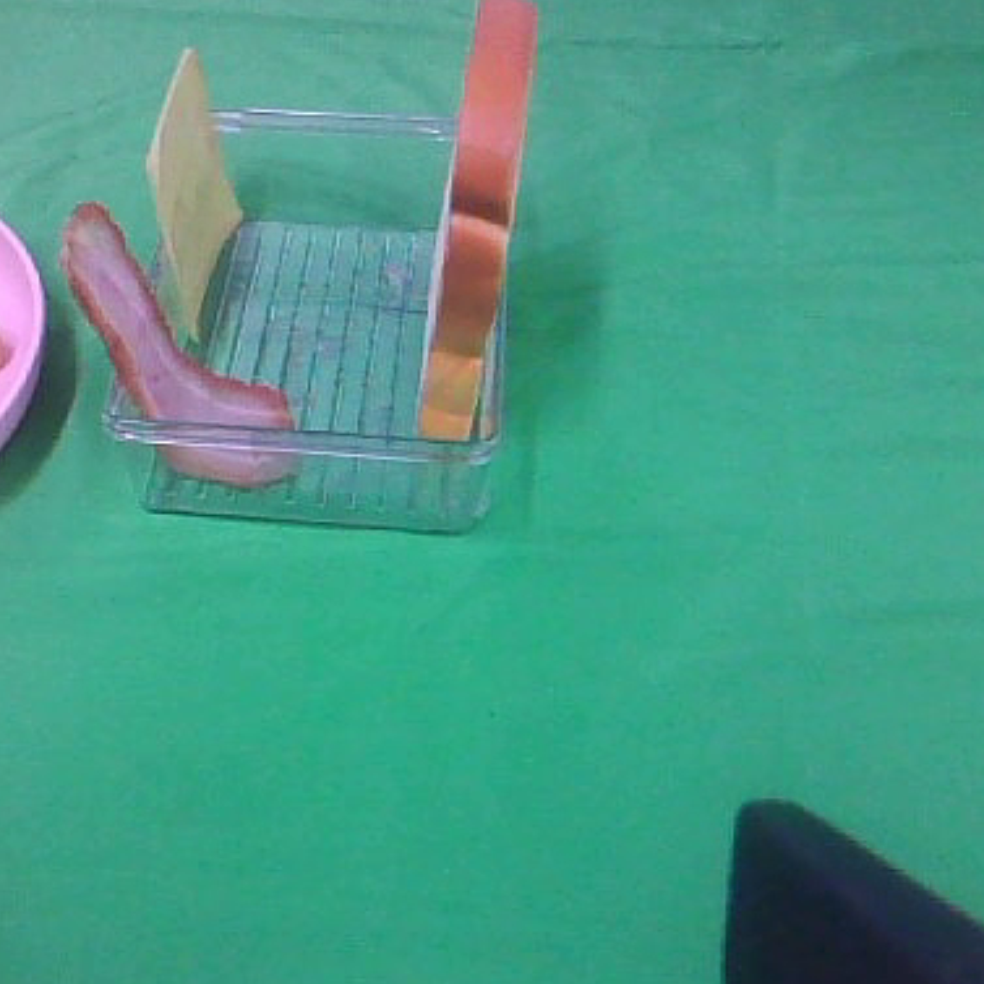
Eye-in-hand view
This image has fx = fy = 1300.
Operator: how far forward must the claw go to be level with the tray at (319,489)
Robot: 33.6cm
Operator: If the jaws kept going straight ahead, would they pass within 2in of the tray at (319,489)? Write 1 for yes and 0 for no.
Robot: 0
